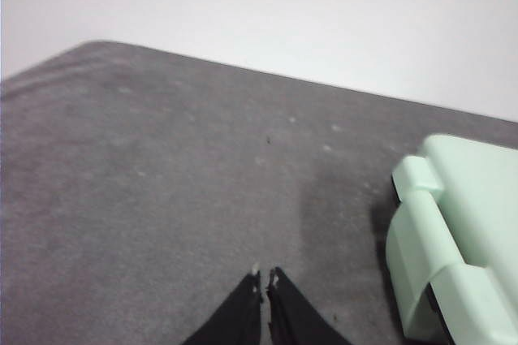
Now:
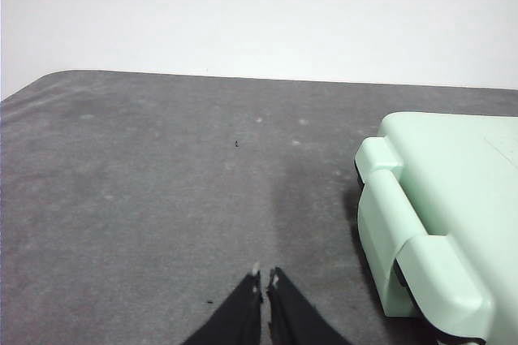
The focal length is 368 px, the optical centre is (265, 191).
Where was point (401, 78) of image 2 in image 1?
[437, 99]
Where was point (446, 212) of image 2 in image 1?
[487, 244]
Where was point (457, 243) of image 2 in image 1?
[496, 276]
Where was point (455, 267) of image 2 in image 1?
[493, 301]
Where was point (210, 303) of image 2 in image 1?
hidden
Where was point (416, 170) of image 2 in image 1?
[458, 197]
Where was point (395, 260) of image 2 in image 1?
[429, 284]
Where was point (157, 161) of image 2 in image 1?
[190, 146]
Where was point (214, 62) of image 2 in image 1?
[254, 55]
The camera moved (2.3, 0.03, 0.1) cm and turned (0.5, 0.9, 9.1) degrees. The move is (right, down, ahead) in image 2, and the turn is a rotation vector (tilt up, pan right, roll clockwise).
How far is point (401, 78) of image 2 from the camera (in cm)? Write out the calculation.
Same point in image 1: (437, 99)
Lens distortion: small
Without the rotation = (437, 99) rotated by (-0.5, -0.9, -9.1) degrees = (413, 78)
Parallax in x = 413 - 401 = 12 px
Pixels from centre = 413 - 265 = 148 px
Depth = (focal length * move right - pixels from centre * move ahead) / parallax = (368 * 2.3 - 148 * 0.1) / 12 = (846.4 - 14.8) / 12 = 831.6 / 12 = 69.3 cm
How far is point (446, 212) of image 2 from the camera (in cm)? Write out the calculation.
Same point in image 1: (487, 244)
Lens distortion: small
Without the rotation = (487, 244) rotated by (-0.5, -0.9, -9.1) degrees = (485, 212)
Parallax in x = 485 - 446 = 39 px
Pixels from centre = 485 - 265 = 220 px
Depth = (focal length * move right - pixels from centre * move ahead) / parallax = (368 * 2.3 - 220 * 0.1) / 39 = (846.4 - 22) / 39 = 824.4 / 39 = 21.1 cm
